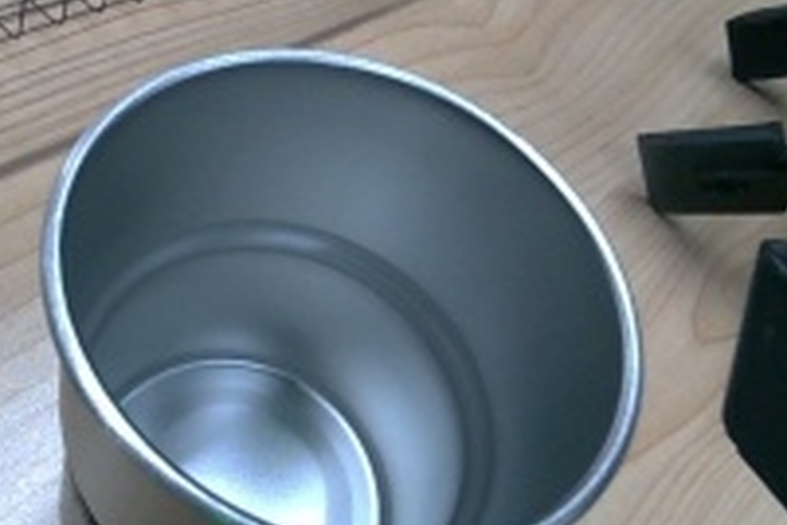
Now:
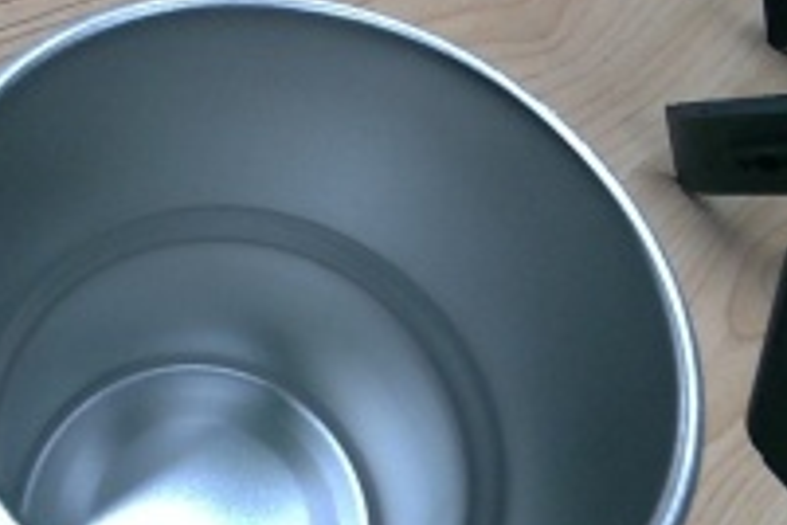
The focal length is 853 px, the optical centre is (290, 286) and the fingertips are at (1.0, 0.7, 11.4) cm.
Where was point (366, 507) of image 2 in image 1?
[373, 477]
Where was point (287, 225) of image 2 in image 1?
[313, 238]
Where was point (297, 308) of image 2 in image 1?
[317, 308]
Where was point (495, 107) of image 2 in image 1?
[485, 140]
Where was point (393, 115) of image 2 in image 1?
[401, 146]
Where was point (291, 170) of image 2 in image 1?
[317, 193]
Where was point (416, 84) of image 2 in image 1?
[421, 120]
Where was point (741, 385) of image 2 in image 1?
[708, 381]
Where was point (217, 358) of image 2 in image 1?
[245, 354]
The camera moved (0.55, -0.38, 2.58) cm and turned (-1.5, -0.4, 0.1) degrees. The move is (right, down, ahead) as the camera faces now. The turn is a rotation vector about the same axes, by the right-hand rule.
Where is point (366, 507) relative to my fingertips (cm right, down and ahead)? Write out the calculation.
In image 1: (373, 477)
Lens distortion: small
Without the rotation = (373, 477) rotated by (1.5, 0.4, -0.1) degrees = (379, 454)
Parallax in y = 454 - 507 = -53 px
Pixels from centre = 454 - 286 = 168 px
Depth = (focal length × move down - pixels from centre × move ahead) / parallax = (853 × (-0.38) - 168 × 2.58) / (-53) = (-324.14 - 433.44) / (-53) = -757.58 / (-53) = 14.3 cm
Right of the camera = (x - centre x) × depth / focal length = (366 - 290) × 14.3 / 853 = 1.3 cm
Down from the camera = (y - centre y) × depth / focal length = (507 - 286) × 14.3 / 853 = 3.7 cm
Offset = (right, down, depth) - fingertips = (1.3, 3.7, 14.3) - (1.0, 0.7, 11.4) = (0.3, 3.0, 2.9) cm
Would the fingertips close on that exact spot? no
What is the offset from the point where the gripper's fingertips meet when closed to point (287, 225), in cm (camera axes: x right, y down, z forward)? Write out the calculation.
In image 1: (313, 238)
Lens distortion: small
Without the rotation = (313, 238) rotated by (1.5, 0.4, -0.1) degrees = (319, 216)
Parallax in x = 319 - 287 = 32 px
Pixels from centre = 319 - 290 = 29 px
Depth = (focal length × move right - pixels from centre × move ahead) / parallax = (853 × 0.55 - 29 × 2.58) / 32 = (469.15 - 74.82) / 32 = 394.33 / 32 = 12.3 cm
Right of the camera = (x - centre x) × depth / focal length = (287 - 290) × 12.3 / 853 = 0.0 cm
Down from the camera = (y - centre y) × depth / focal length = (225 - 286) × 12.3 / 853 = -0.9 cm
Offset = (right, down, depth) - fingertips = (0.0, -0.9, 12.3) - (1.0, 0.7, 11.4) = (-1.0, -1.6, 0.9) cm
Would the fingertips close on that exact spot? maybe
